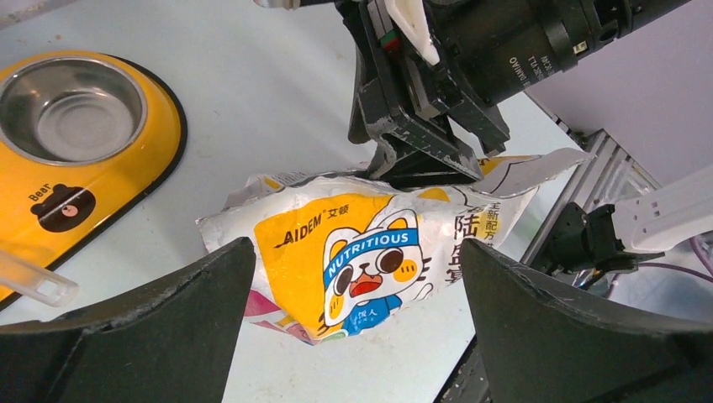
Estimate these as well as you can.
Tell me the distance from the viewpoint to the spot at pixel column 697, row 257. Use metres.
0.686m
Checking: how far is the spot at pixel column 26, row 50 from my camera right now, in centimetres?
44.5cm
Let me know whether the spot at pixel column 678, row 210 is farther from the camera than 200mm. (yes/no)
Yes
